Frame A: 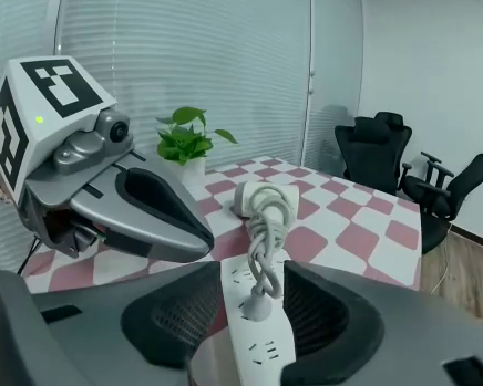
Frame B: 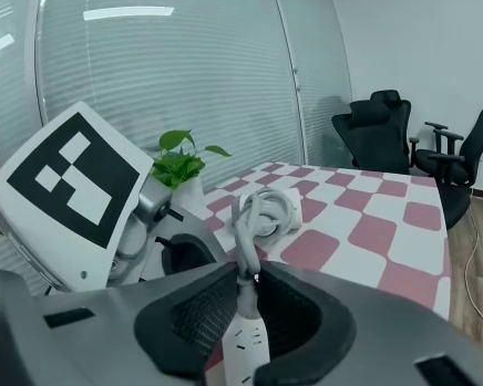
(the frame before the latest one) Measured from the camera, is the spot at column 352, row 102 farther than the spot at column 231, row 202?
Yes.
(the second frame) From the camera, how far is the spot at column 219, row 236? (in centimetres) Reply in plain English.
Approximately 32.3 centimeters.
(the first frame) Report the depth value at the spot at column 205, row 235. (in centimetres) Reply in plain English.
Looks like 13.4 centimeters.
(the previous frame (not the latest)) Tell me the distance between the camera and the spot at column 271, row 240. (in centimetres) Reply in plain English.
About 14.5 centimeters.
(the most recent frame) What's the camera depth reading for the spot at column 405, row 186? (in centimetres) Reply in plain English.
The spot at column 405, row 186 sits about 29.0 centimeters away.
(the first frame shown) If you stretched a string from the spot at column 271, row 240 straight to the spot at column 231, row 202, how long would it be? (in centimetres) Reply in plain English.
roughly 25.4 centimeters
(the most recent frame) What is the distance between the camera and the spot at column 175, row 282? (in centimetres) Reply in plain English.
That's 7.6 centimeters.
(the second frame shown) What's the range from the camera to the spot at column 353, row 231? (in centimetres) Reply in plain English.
23.7 centimeters or so.
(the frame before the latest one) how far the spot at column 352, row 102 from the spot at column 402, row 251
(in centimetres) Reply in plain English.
They're about 163.3 centimeters apart.
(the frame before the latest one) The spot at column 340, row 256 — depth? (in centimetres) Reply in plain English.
The camera is 23.2 centimeters from the spot at column 340, row 256.
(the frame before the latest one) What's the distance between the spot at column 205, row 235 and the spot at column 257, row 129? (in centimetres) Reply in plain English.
Roughly 65.3 centimeters.
